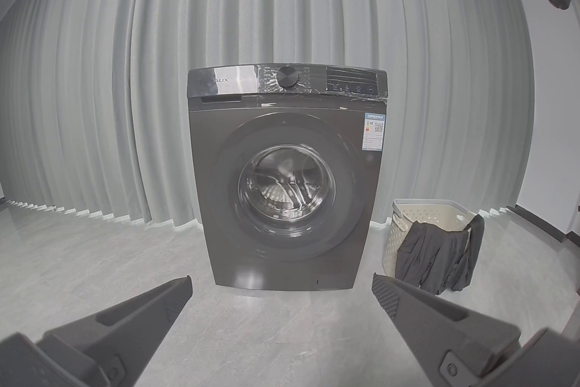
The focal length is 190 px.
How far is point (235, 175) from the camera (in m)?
0.564
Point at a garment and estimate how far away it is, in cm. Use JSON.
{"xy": [437, 258], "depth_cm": 55.2}
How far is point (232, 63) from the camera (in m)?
0.942
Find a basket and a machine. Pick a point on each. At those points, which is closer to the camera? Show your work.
Basket: at (446, 215), depth ≈ 77.3 cm
Machine: at (289, 140), depth ≈ 51.8 cm
Comparison: 51.8 < 77.3
Closer: machine
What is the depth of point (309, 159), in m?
0.563
